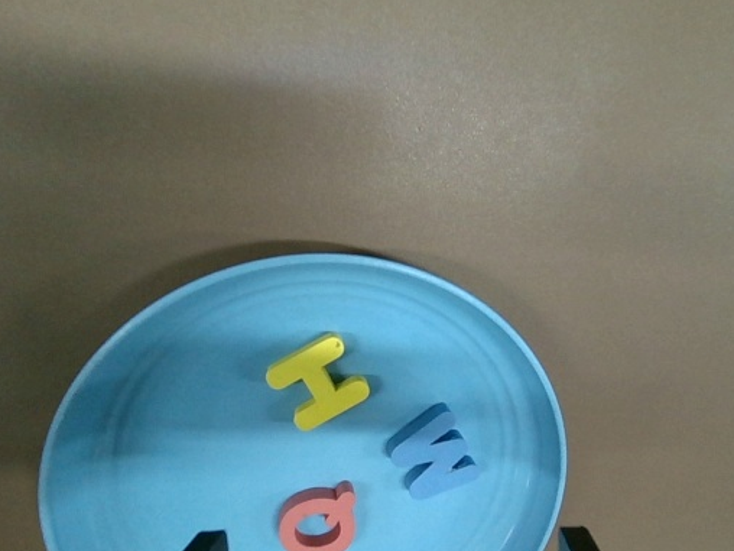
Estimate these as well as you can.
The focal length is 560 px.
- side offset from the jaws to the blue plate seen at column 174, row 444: 90 mm to the left
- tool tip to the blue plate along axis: 56 mm
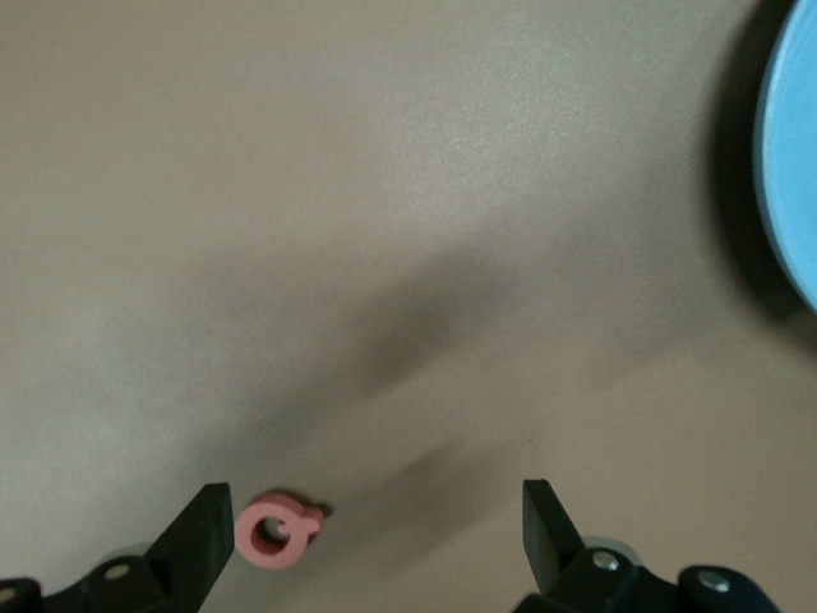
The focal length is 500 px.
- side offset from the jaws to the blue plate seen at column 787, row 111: 157 mm to the right
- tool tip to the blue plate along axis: 40 mm
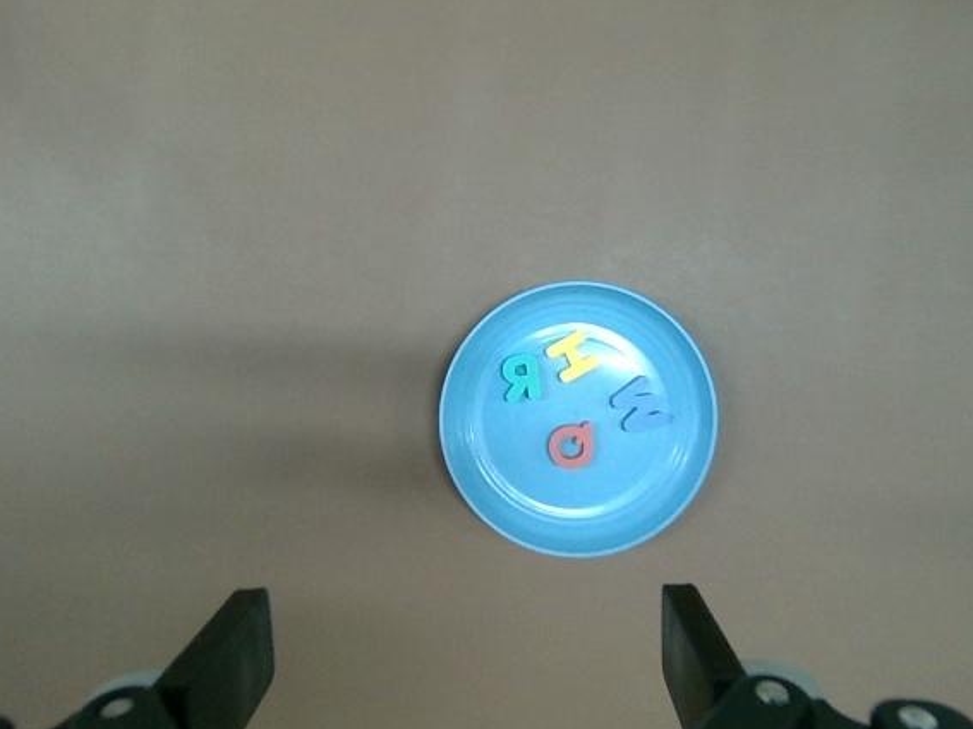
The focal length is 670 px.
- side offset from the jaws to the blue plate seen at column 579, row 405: 64 mm to the right
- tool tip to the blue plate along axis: 332 mm
